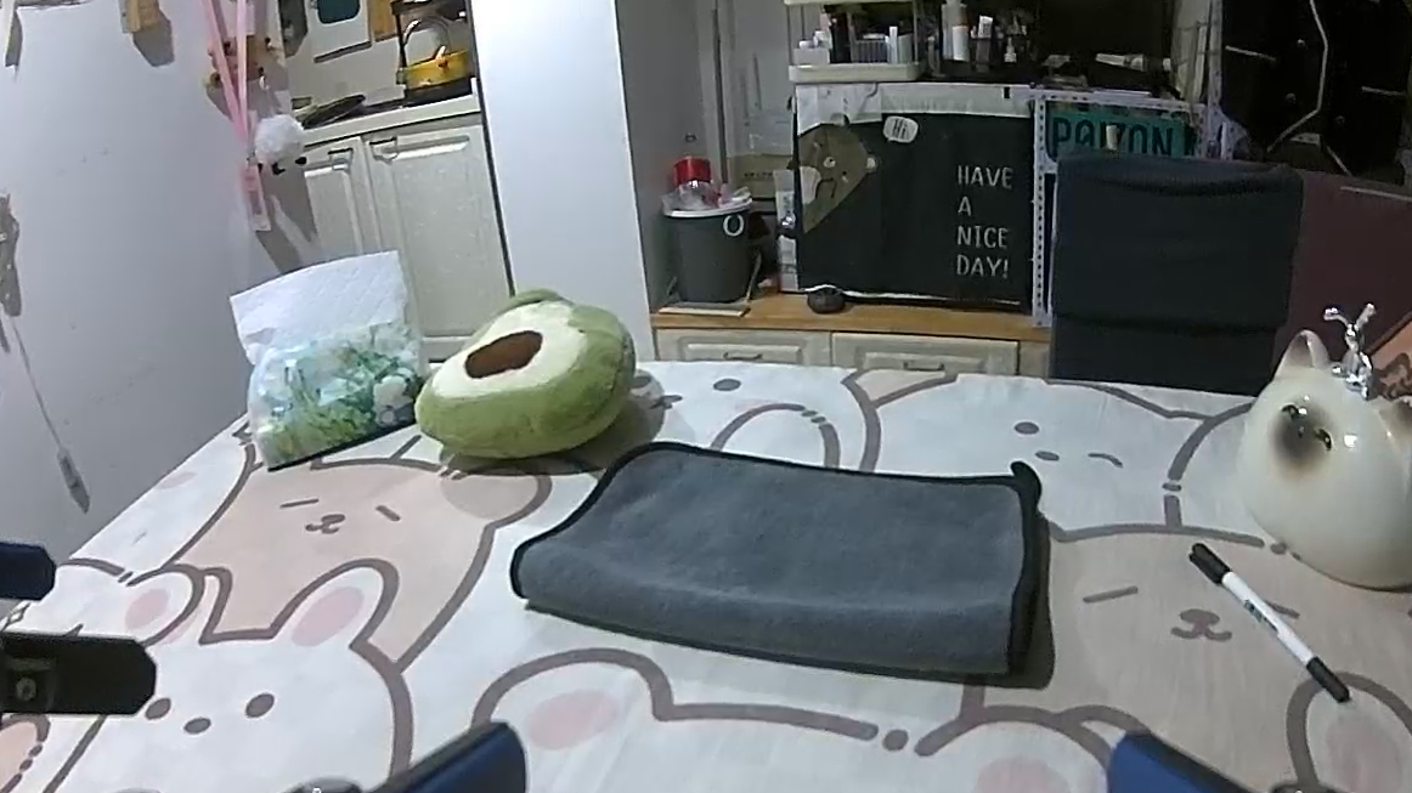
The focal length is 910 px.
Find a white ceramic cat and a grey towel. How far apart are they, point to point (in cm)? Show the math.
White ceramic cat: at (1350, 479), depth ≈ 47.3 cm
Grey towel: at (688, 544), depth ≈ 55.7 cm
Difference in the image plane ≈ 40.0 cm
Depth difference = 55.7 - 47.3 = 8.4 cm
Total distance = √(difference in the image plane² + depth difference²) = √(40.0² + 8.4²) = 40.9 cm
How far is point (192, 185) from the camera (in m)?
0.963
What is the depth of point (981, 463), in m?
0.644
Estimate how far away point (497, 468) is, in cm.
67.7
